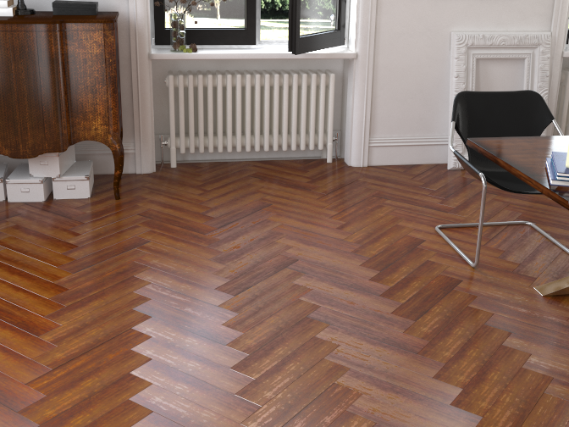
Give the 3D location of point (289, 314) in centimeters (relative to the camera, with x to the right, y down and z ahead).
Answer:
(2, 48, 359)

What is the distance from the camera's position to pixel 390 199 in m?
5.23

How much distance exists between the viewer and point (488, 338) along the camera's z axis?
341 cm

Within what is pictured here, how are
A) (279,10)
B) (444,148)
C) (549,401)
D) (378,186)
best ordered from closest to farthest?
(549,401), (378,186), (444,148), (279,10)

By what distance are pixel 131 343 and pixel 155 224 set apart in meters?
1.47

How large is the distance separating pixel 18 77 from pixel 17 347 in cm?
206

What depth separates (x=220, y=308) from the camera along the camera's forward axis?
3642mm

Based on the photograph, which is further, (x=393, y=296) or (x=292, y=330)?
(x=393, y=296)

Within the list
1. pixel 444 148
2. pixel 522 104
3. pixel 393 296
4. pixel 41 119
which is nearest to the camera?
pixel 393 296

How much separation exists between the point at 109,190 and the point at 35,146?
0.66 m

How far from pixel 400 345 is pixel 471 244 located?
4.39 ft

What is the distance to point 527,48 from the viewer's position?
5.86 meters

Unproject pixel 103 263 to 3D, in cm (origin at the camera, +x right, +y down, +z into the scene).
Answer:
(-99, 27, 412)

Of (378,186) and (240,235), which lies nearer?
(240,235)

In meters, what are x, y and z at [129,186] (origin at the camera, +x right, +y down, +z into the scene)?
(-1.11, -0.19, 5.39)

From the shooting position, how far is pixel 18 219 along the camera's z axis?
472cm

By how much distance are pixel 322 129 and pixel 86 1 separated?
201cm

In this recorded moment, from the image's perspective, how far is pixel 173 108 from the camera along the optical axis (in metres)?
5.71

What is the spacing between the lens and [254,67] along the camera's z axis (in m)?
5.97

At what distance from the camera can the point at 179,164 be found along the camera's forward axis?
5.93 meters

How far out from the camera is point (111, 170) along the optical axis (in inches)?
223

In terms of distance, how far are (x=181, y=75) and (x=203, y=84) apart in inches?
7.7

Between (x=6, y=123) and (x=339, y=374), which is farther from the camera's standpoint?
(x=6, y=123)
